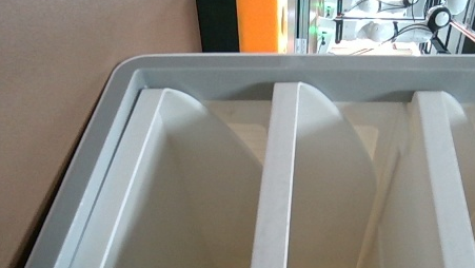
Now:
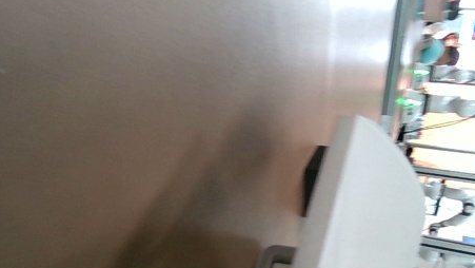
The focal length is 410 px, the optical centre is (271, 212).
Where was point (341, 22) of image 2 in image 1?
out of view
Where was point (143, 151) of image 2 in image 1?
out of view
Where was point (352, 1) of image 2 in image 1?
out of view
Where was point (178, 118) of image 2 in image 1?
out of view
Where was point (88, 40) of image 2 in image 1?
out of view
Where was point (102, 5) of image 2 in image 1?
out of view
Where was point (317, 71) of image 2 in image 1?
out of view
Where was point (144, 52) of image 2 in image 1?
out of view
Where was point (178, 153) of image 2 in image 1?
out of view
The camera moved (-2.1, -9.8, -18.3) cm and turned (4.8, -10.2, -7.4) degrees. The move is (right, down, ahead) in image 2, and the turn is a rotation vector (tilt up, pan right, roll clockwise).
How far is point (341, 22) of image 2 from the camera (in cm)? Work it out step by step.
In image 1: out of view, so can't triangulate
Estimated depth: about 56.7 cm
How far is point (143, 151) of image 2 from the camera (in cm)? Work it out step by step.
In image 1: out of view, so can't triangulate
Estimated depth: about 19.7 cm
